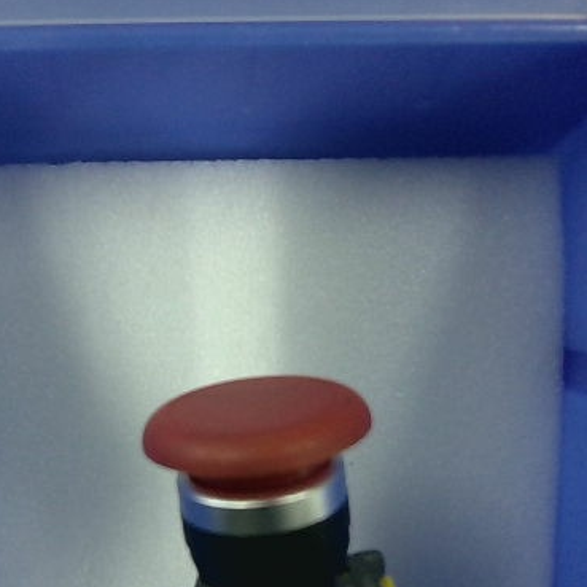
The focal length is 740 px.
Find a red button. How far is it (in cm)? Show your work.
Pixel: (250, 435)
Edges: (143, 442), (370, 426)
Size in the image = sqrt((370 - 143)^2 + (442 - 426)^2) = 228 px
Actual size: about 4.2 cm
Distance from the camera = focal length * actual size / size in the image = 740 * 4.2 / 228 = 13.6 cm
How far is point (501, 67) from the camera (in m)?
0.164
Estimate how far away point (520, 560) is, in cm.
21.3
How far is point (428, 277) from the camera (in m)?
0.200
